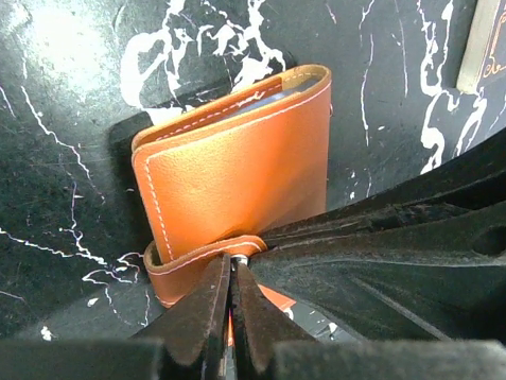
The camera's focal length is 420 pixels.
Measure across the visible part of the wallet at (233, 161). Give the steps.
True span ~ 5.0 cm
Edges: (209, 103), (263, 231)
Apparent span = sqrt((263 - 209)**2 + (231 - 103)**2) = 139 px
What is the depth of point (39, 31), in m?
0.096
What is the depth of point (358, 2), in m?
0.151
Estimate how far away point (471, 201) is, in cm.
11.5
